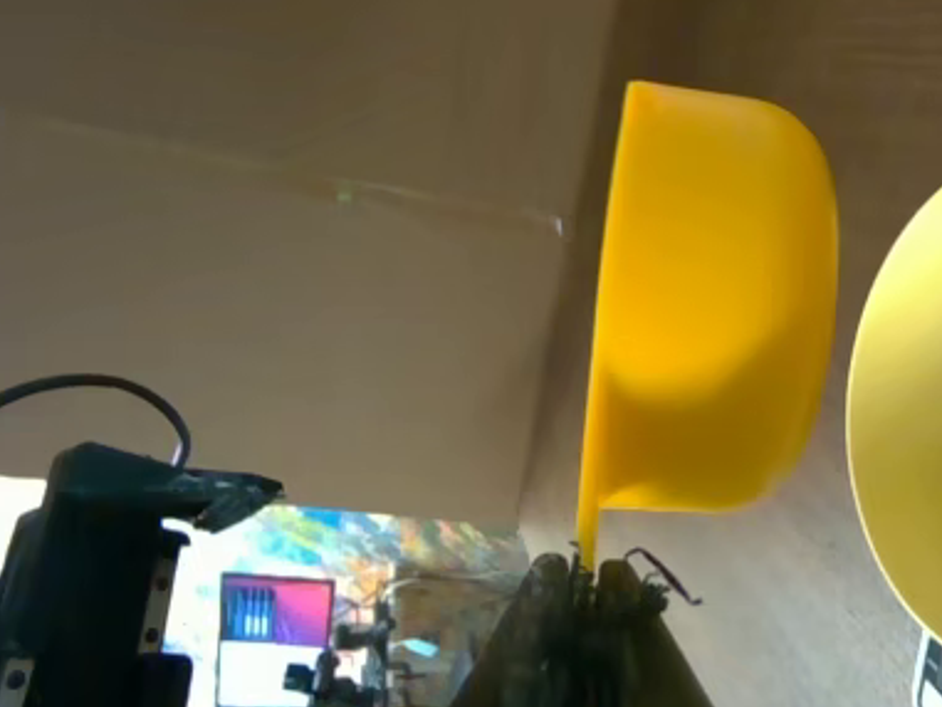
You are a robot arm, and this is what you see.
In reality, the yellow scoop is 2.9 cm wide.
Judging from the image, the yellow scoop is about 5.4 cm long.
